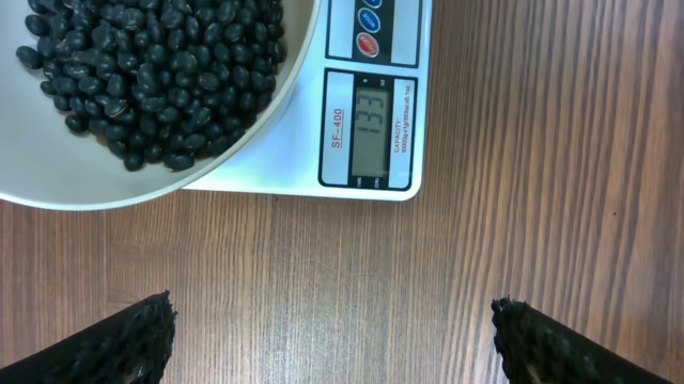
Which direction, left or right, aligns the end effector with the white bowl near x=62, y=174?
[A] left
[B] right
A
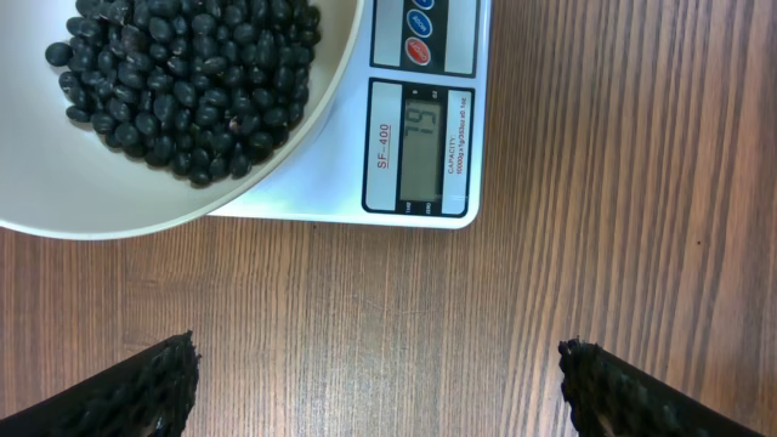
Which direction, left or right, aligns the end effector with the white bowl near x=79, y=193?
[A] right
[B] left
B
